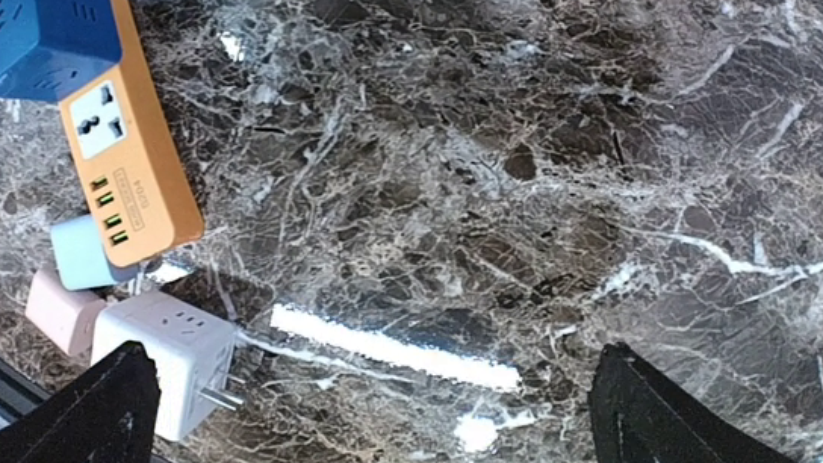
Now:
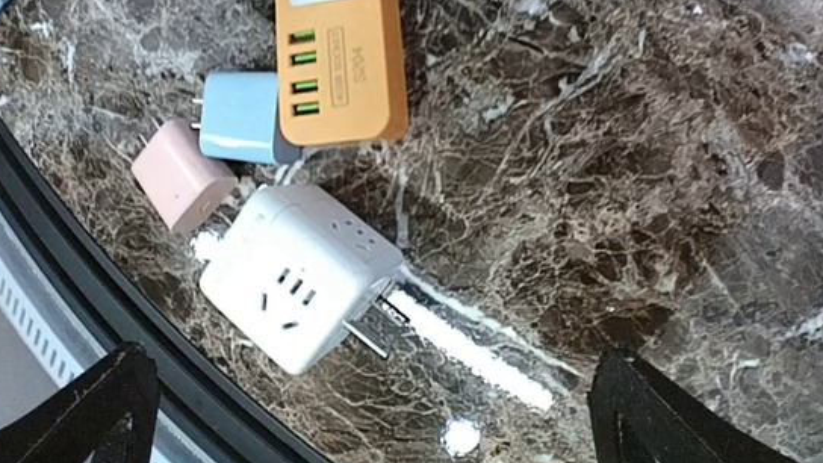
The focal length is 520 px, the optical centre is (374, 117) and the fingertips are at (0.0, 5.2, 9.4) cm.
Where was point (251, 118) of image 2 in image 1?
[89, 253]
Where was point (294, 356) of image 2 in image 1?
[168, 427]
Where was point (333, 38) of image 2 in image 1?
[119, 178]
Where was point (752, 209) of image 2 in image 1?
[512, 203]
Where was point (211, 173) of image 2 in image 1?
[79, 302]
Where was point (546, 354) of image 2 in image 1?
[376, 372]
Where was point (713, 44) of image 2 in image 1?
[429, 73]
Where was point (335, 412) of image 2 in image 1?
[242, 460]
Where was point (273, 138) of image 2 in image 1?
[107, 265]
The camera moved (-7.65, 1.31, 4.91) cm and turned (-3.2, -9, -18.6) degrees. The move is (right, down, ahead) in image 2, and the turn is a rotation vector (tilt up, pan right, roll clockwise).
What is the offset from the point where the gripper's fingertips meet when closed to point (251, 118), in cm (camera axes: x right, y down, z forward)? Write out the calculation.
In image 1: (89, 253)
Lens distortion: too large to triangulate
Depth ≈ 22.9 cm
Right of the camera = (x − centre x) × depth ÷ focal length = (251 − 374) × 22.9 ÷ 520 = -5.4 cm
Down from the camera = (y − centre y) × depth ÷ focal length = (118 − 117) × 22.9 ÷ 520 = 0.0 cm
From the fingertips = (right, down, depth) − fingertips = (-5.4, 0.0, 22.9) − (0.0, 5.2, 9.4) = (-5.4, -5.2, 13.5) cm
Between the fingers? no
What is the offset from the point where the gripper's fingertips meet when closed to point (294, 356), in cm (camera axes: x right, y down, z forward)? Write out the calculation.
In image 1: (168, 427)
Lens distortion: too large to triangulate
Depth ≈ 18.2 cm
Right of the camera ≈ -3.1 cm
Down from the camera ≈ 9.1 cm
From the fingertips = (right, down, depth) − fingertips = (-3.1, 9.1, 18.2) − (0.0, 5.2, 9.4) = (-3.1, 3.9, 8.8) cm
Between the fingers? no
